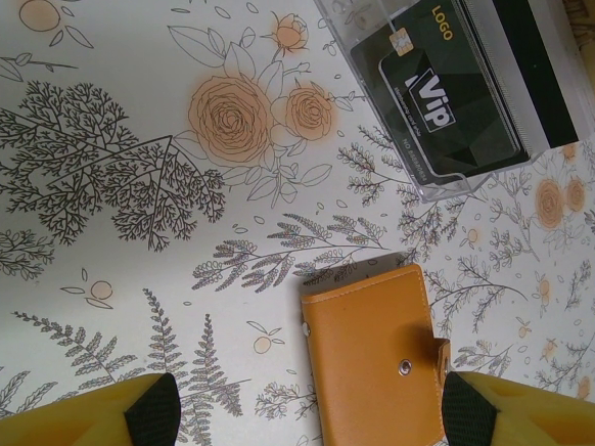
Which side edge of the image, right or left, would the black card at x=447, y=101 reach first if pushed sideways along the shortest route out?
Right
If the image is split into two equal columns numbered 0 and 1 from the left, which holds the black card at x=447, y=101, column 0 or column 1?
Column 1
